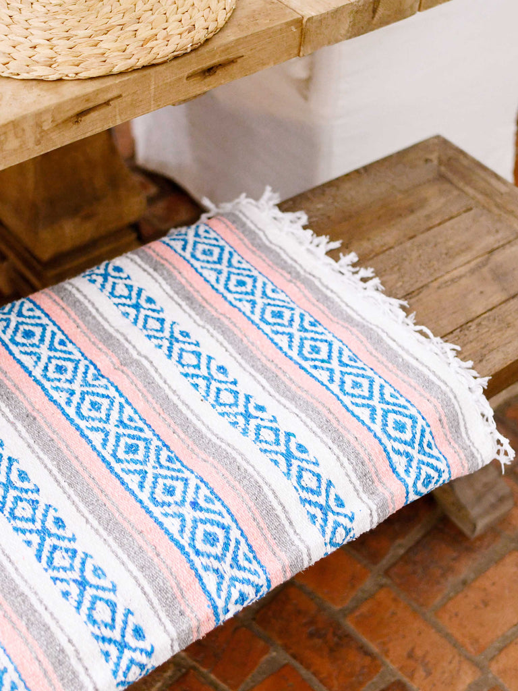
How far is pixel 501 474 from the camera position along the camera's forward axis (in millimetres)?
1561

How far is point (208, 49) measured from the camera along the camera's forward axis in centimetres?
99

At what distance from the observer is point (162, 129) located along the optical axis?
214 centimetres

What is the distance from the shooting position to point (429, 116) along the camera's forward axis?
1.78 meters

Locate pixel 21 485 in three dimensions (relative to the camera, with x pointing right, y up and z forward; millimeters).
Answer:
(-302, -178, 948)

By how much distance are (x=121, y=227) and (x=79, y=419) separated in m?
0.84

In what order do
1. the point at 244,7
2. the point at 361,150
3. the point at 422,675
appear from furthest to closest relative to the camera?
the point at 361,150 > the point at 422,675 > the point at 244,7

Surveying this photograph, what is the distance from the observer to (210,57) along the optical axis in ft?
3.27

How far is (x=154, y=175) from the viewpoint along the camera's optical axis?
2.29 meters

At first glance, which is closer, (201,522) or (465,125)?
(201,522)

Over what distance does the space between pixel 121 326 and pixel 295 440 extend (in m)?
0.33

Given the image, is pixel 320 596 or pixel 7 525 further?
pixel 320 596

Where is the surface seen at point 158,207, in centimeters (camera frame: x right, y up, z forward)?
(-29, 40, 218)

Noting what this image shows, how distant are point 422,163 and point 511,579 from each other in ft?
2.73

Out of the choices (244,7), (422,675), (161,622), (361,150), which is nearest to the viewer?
(161,622)

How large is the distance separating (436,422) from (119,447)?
438 millimetres

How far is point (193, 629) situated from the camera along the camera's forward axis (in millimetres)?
883

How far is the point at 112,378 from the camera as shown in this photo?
1.07 meters

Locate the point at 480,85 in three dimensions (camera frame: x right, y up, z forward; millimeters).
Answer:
(539, 633, 1817)

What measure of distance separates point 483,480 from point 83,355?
2.72ft

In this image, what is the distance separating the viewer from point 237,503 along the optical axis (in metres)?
0.94

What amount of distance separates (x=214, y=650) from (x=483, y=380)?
2.32ft

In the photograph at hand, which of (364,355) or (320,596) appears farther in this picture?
(320,596)
